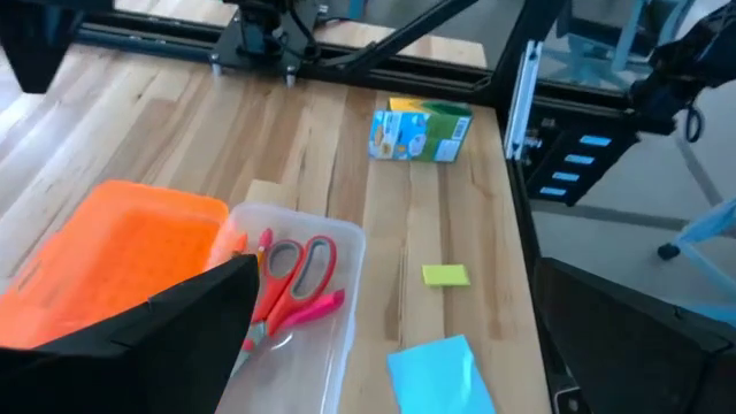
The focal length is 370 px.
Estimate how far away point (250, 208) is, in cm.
36.8
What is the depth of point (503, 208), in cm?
45.9
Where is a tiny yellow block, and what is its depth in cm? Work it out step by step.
Position in the image: (443, 275)
Endpoints: (423, 276), (466, 274)
Apparent span = sqrt((466 - 423)^2 + (276 - 274)^2) = 43 px
Real span: about 4.6 cm
Distance = focal length * real span / apparent span = 370 * 4.6 / 43 = 39.6 cm
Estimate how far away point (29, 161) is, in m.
0.411
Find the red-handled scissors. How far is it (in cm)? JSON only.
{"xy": [292, 266], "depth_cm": 35.9}
